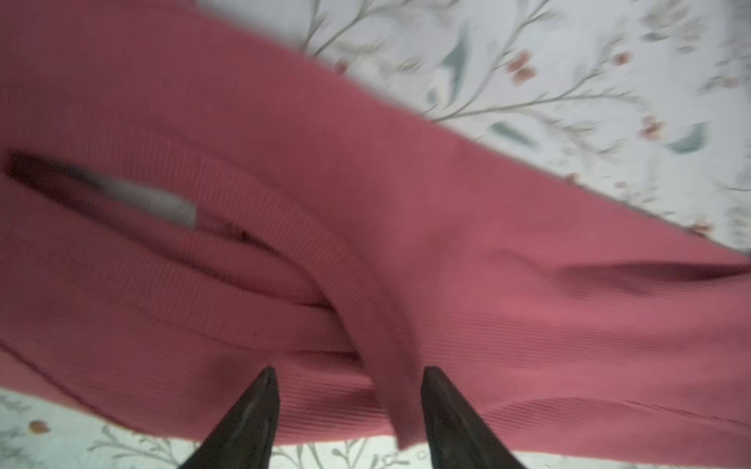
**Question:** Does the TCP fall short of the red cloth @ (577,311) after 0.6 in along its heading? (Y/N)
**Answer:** Y

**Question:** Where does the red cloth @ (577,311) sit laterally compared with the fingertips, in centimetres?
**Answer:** Right: 11.2 cm

